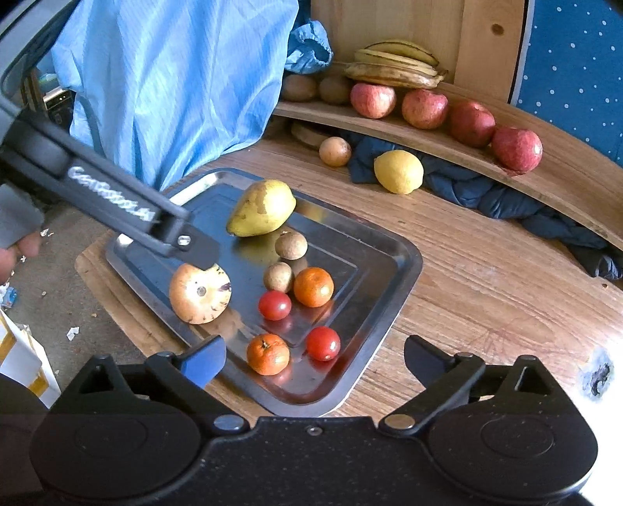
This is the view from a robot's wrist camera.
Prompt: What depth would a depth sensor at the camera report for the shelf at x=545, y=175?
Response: 29.1 centimeters

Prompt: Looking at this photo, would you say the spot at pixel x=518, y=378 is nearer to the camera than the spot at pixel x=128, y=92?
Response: yes

